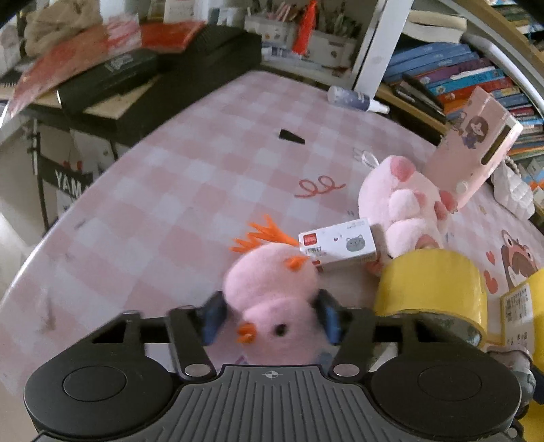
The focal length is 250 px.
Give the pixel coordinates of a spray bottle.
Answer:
(354,100)

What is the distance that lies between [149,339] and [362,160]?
0.985ft

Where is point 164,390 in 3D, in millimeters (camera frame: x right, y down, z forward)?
(-27, 38, 50)

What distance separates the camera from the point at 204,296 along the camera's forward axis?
0.17 metres

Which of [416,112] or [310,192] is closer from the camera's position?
[310,192]

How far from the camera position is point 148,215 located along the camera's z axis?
0.19 m

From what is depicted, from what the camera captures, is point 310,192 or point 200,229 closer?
point 200,229

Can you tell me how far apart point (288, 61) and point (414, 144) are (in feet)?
1.07

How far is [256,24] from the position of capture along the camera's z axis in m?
0.47

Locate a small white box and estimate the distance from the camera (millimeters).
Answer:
(337, 243), 180 millimeters

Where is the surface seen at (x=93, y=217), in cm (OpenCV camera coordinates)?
(-15.6, -1.5, 18.1)

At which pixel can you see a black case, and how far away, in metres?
(113, 75), 0.244 metres

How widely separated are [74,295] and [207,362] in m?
0.15

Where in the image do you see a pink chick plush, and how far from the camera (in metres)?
(272, 299), 0.118 metres

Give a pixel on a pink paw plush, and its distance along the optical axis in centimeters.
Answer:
(401, 201), 16.7 centimeters

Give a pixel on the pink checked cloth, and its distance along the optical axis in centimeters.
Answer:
[177, 190], 21.4 centimeters

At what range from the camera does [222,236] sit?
0.20 m

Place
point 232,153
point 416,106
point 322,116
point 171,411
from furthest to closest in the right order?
point 416,106 → point 322,116 → point 232,153 → point 171,411

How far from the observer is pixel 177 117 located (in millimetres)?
281

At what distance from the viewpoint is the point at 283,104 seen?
1.134 feet

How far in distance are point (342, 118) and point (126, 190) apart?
12.63 inches

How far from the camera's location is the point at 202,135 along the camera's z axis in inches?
10.53

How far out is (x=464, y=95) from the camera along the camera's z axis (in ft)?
1.19
